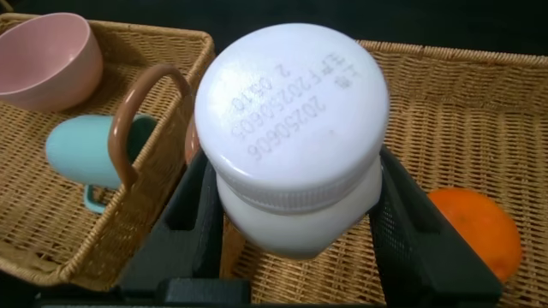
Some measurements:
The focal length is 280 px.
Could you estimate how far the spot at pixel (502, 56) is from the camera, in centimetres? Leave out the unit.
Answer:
25.3
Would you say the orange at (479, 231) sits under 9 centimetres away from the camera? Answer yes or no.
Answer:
No.
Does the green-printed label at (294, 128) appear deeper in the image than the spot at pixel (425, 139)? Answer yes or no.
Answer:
No.
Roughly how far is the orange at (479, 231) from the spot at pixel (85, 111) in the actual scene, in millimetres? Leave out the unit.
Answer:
463
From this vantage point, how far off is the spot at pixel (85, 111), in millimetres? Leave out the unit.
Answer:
389
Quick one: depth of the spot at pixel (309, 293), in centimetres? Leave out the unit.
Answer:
23.6
